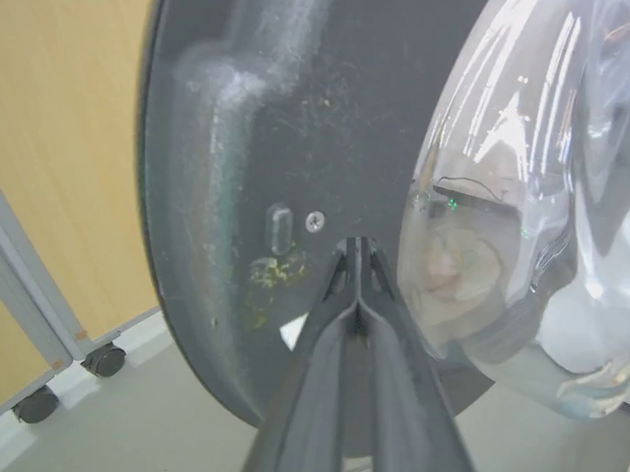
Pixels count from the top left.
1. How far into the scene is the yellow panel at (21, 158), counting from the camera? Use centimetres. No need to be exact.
Depth: 60 cm.
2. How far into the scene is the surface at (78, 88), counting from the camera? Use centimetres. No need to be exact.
Depth: 61 cm.
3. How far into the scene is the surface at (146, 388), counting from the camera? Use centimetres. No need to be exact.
Depth: 74 cm.
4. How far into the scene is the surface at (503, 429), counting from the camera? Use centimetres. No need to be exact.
Depth: 54 cm.
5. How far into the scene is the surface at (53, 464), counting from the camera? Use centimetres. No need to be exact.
Depth: 63 cm.
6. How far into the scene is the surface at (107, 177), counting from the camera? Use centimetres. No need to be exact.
Depth: 70 cm.
